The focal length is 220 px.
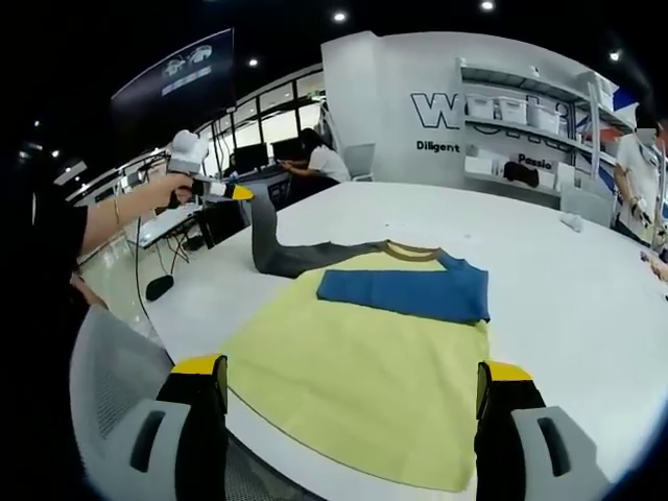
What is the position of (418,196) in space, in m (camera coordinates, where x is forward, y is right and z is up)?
(0.868, 0.301, 0.274)

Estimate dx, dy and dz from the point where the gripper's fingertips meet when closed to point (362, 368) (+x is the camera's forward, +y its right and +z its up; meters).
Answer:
(0.117, 0.008, -0.075)

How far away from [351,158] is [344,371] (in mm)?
2404

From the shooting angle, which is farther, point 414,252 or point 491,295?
point 414,252

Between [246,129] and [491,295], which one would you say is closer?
[491,295]

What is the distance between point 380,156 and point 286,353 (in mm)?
2804

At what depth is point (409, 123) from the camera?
2225 mm

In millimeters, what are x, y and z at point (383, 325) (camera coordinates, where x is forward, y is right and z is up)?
(303, 52, -91)

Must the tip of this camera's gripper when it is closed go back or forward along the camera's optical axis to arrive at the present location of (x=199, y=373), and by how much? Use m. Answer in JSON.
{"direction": "back", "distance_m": 0.054}

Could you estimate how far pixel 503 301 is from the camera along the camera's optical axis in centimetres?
30.5

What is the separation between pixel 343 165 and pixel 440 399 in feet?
7.516

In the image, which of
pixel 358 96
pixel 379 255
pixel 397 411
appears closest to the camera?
pixel 397 411

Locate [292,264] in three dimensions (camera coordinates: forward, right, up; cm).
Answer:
(46.0, -11.5, -0.6)

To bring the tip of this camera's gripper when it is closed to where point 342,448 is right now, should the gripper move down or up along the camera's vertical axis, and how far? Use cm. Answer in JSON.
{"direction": "down", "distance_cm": 12.9}

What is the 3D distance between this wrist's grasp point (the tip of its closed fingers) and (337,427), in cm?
13.0

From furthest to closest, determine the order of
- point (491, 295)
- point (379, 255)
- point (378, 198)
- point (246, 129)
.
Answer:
1. point (246, 129)
2. point (378, 198)
3. point (379, 255)
4. point (491, 295)

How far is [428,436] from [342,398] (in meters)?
0.105

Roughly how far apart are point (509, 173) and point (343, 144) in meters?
1.904

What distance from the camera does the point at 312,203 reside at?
90.2cm

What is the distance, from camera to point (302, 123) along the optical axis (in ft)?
10.616

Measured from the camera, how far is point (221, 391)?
7.7 cm

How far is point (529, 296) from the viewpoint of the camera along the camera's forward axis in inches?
11.72

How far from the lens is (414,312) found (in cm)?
31.3

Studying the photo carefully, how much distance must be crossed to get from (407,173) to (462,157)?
949 mm

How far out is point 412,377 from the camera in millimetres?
225

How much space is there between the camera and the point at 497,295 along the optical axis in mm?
319

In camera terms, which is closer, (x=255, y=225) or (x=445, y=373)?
(x=445, y=373)
